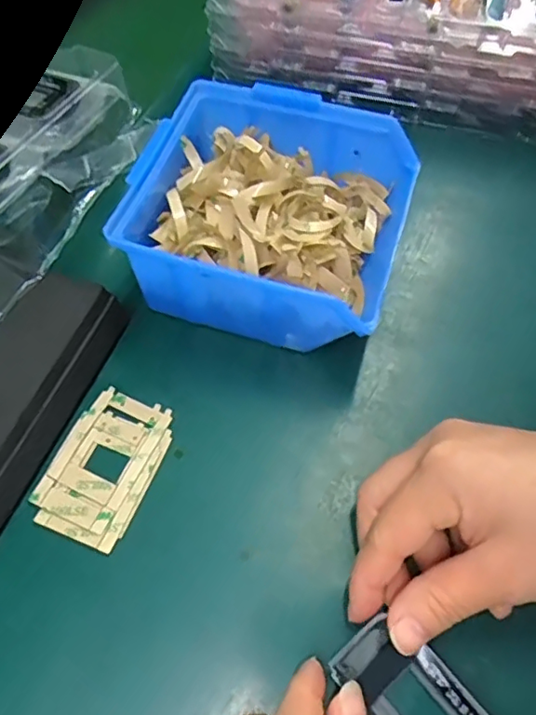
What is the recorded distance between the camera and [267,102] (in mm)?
305

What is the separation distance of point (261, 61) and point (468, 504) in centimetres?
31.0

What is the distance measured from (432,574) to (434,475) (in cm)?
4.2

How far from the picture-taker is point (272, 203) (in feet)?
0.937

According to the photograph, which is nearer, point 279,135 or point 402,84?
point 279,135

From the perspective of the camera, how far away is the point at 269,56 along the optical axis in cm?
36.7

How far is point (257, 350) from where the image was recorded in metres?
0.305

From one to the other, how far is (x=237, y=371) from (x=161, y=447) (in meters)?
0.057

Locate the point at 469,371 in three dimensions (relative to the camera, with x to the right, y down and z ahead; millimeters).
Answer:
(107, 8, 300)

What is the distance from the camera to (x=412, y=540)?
0.695 ft

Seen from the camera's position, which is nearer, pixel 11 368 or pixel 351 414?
pixel 11 368

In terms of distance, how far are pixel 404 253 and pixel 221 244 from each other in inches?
4.68

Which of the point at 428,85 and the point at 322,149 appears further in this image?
the point at 428,85

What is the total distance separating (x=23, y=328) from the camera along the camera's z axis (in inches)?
10.57

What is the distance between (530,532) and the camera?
0.637 ft

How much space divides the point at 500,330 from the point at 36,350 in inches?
9.58

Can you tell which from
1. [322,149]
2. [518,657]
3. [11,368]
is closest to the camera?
[518,657]

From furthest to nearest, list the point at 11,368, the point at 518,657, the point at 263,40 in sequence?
the point at 263,40 > the point at 11,368 > the point at 518,657

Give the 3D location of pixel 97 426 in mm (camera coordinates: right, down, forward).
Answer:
(-85, 34, 280)

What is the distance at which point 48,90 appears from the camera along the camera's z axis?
32.7 centimetres

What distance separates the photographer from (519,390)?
0.293 meters

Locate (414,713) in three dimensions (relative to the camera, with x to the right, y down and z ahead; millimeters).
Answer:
(58, 140, 222)

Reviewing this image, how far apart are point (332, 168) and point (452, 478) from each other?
0.648 feet
